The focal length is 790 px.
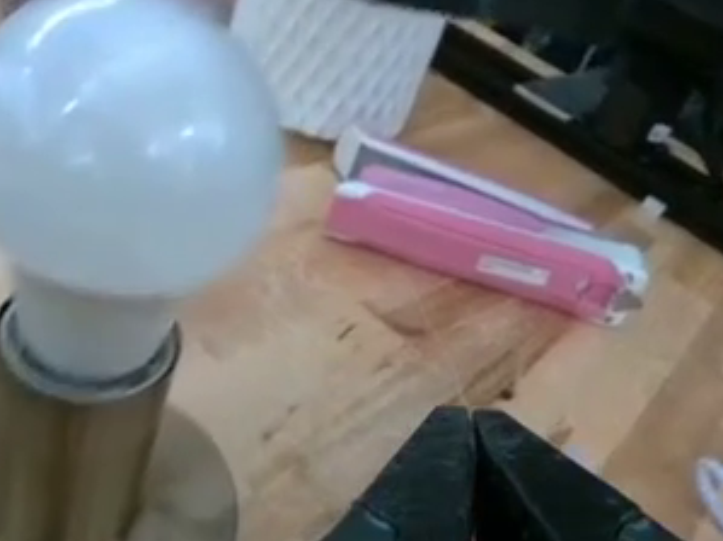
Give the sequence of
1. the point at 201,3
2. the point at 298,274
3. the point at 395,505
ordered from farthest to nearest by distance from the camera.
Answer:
the point at 201,3, the point at 298,274, the point at 395,505

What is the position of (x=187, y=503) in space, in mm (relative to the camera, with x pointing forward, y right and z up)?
(225, -51, -68)

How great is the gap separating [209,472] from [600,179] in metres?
0.427

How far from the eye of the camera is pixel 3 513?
0.193 m

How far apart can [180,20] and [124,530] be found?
0.136m

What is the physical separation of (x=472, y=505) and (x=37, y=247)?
8.7 cm

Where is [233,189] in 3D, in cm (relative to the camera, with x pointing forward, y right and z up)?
(13.8, -2.2, 1.4)

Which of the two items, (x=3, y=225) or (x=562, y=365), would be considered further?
(x=562, y=365)

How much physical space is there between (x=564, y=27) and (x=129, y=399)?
0.440 ft

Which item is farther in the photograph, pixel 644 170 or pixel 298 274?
pixel 644 170

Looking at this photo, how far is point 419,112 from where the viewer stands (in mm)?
558

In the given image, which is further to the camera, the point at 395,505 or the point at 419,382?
the point at 419,382

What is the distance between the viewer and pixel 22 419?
16.8cm

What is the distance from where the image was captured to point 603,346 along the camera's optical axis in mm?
397

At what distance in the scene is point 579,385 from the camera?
36.3 centimetres

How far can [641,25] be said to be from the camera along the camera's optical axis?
0.639 ft

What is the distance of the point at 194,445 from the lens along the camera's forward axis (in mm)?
240

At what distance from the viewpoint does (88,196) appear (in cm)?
12.7

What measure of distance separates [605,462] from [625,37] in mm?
194

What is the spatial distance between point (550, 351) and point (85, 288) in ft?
0.918

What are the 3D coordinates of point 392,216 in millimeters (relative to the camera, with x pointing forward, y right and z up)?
(379, 15, 26)

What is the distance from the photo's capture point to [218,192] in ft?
0.446

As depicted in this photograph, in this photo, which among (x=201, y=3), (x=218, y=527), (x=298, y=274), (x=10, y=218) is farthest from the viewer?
(x=201, y=3)
